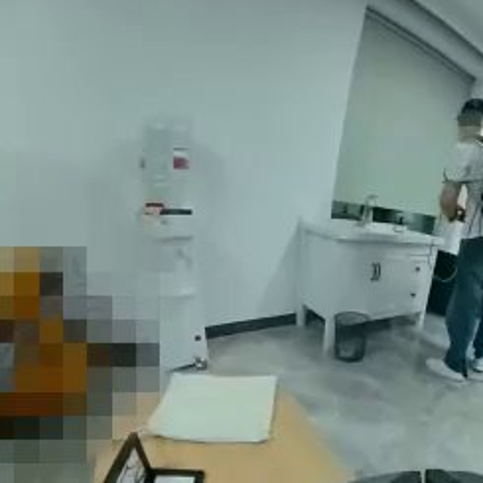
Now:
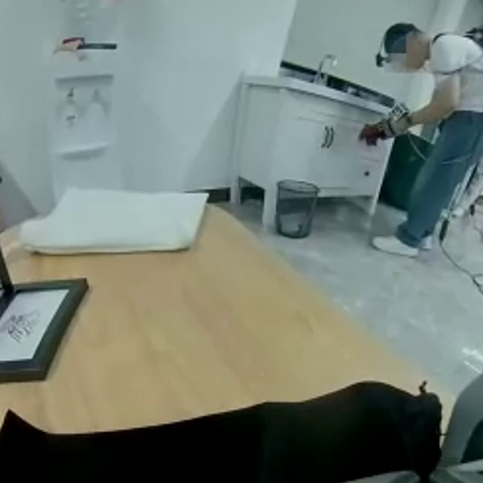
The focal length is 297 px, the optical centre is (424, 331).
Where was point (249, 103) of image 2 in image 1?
[308, 246]
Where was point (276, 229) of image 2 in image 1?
[335, 354]
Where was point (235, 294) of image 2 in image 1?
[298, 482]
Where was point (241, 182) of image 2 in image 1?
[305, 309]
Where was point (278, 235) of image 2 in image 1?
[336, 360]
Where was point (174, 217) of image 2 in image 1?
[254, 408]
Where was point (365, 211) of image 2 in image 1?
[415, 326]
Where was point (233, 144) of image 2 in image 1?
[297, 279]
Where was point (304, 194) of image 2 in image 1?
[357, 322]
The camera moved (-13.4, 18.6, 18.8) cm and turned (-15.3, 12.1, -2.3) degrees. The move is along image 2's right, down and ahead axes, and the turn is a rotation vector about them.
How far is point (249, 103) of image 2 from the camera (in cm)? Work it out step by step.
Same point in image 1: (308, 246)
Lens distortion: too large to triangulate
Estimated depth ≈ 120.1 cm
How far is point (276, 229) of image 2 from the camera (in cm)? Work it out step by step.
Same point in image 1: (335, 354)
Lens distortion: too large to triangulate
Estimated depth ≈ 142.0 cm
